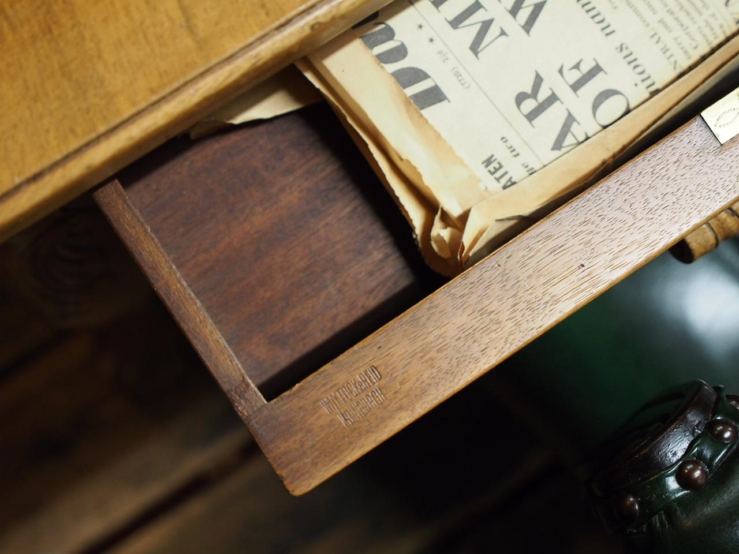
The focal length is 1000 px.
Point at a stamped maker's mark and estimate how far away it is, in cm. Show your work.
Position in the image: (355, 397)
Edge pixels: (329, 414), (381, 378)
Apparent size = sqrt((381 - 329)^2 + (414 - 378)^2) = 63 px
Actual size ≈ 1.6 cm
Distance from the camera = focal length * actual size / apparent size = 1000 * 1.6 / 63 = 25.4 cm
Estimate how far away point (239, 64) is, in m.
0.250
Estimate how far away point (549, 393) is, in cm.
32.2
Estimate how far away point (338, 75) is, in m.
0.269
